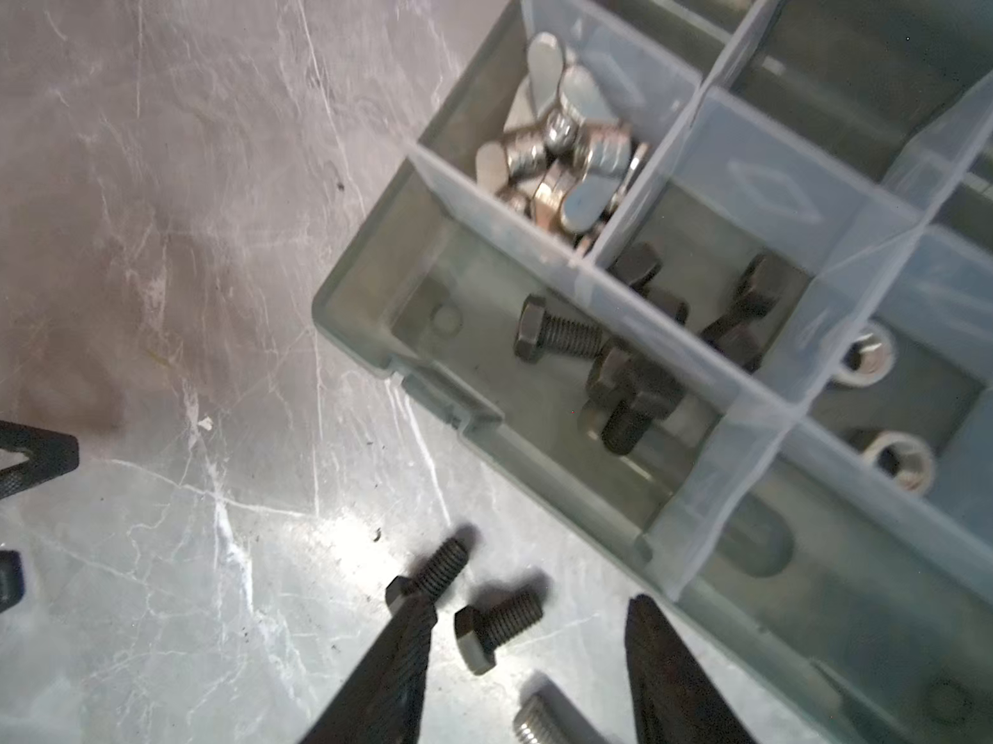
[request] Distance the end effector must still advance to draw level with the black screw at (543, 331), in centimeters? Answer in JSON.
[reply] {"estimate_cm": 9.7}
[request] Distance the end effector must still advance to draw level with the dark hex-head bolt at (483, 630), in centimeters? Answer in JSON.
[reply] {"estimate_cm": 4.8}
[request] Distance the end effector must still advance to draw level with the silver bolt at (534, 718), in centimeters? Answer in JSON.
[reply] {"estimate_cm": 3.2}
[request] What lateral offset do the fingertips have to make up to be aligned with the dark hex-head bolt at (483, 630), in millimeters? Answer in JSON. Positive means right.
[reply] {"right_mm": -16}
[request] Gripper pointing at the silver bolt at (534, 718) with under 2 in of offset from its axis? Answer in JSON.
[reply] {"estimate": false}
